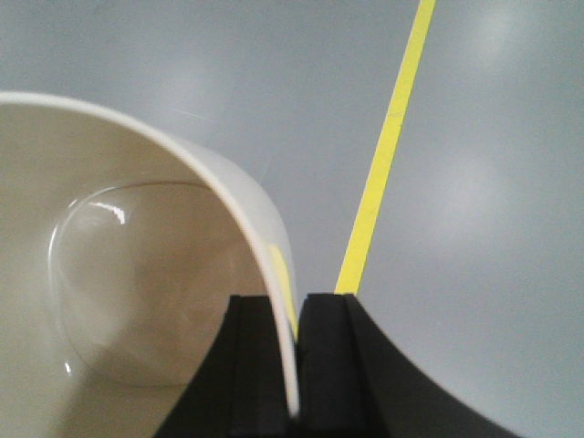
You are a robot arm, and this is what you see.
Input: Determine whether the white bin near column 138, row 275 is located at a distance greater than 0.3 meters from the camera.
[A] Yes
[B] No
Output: B
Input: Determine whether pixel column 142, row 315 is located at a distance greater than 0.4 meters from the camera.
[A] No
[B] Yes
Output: A
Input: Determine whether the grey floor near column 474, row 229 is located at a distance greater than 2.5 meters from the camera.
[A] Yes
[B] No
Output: B
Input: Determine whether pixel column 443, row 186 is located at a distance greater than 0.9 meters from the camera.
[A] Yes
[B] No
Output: A
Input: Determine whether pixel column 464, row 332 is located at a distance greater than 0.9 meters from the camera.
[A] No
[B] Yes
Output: B
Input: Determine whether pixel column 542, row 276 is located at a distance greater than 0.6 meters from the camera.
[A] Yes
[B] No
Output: A
